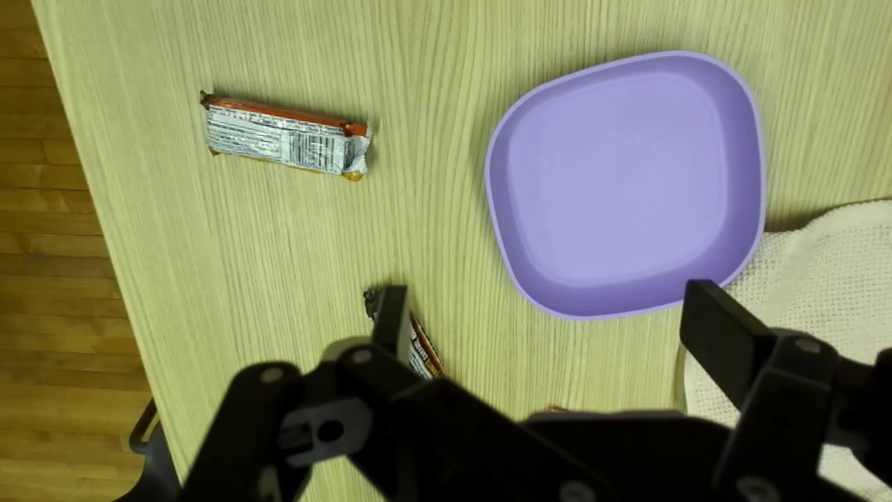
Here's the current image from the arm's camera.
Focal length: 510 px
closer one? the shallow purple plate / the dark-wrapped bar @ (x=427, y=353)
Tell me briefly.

The nearer one is the shallow purple plate.

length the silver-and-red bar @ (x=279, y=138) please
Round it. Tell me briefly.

It measures roughly 4 inches.

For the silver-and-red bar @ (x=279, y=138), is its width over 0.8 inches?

yes

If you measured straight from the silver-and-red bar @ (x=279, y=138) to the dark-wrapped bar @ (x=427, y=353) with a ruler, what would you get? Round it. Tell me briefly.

It comes to 8 inches.

